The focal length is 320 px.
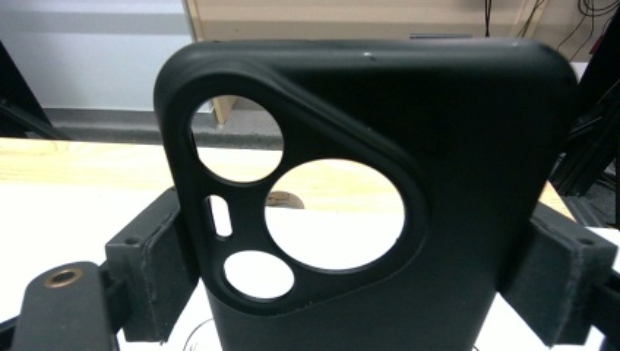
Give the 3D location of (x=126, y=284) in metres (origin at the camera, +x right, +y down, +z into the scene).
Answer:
(-0.036, 0.022, 0.063)

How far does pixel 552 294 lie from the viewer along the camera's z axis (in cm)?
6.2

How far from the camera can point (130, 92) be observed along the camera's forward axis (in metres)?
1.381

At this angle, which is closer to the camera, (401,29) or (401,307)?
(401,307)

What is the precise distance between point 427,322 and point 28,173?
0.393m

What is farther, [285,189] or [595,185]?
[595,185]

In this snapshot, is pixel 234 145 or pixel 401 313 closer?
pixel 401 313

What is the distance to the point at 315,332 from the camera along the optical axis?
8.1cm

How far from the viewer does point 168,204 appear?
7.5 cm

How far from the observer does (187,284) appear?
0.251ft

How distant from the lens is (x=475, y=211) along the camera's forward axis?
6.0 centimetres

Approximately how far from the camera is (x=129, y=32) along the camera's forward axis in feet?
3.932

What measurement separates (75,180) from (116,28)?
45.81 inches

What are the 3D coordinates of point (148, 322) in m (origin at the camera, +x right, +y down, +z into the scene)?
(-0.034, 0.031, 0.066)

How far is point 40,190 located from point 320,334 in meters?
0.304

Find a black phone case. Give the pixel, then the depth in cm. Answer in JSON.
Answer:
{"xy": [467, 182], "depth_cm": 5.7}

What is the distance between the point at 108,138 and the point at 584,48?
1903mm

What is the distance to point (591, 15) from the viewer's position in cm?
100.9
